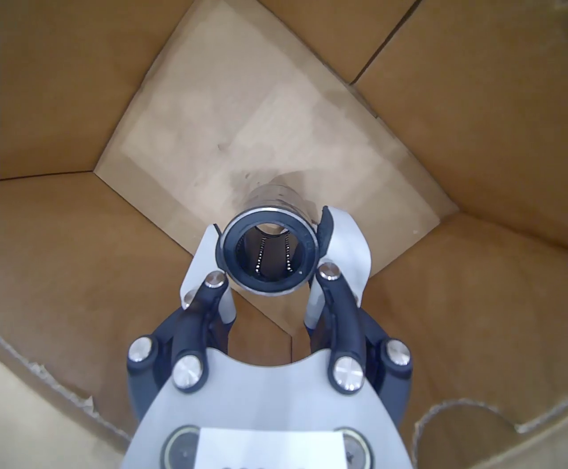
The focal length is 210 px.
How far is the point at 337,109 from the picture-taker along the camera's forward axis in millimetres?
172

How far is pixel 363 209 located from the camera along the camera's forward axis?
196 mm

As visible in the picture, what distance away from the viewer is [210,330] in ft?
0.245

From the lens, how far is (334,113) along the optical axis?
17.4 centimetres

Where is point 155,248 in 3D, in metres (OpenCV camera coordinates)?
(-0.116, 0.022, 0.202)

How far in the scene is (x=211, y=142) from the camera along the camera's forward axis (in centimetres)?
19.2

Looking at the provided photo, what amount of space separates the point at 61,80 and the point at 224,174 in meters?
0.128

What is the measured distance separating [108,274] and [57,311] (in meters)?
0.040

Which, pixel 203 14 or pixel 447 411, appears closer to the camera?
pixel 447 411

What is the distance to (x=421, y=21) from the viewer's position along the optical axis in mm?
74

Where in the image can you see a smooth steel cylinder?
[268,254]

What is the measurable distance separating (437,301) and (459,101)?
12.6 cm

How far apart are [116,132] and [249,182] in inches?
5.42

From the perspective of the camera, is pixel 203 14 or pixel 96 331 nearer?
pixel 96 331

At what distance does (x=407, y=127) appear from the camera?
15.1 centimetres

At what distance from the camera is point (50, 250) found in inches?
5.27

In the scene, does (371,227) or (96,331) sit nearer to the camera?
(96,331)

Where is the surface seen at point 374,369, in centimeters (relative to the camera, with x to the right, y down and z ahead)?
(3.4, 4.9, 7.0)
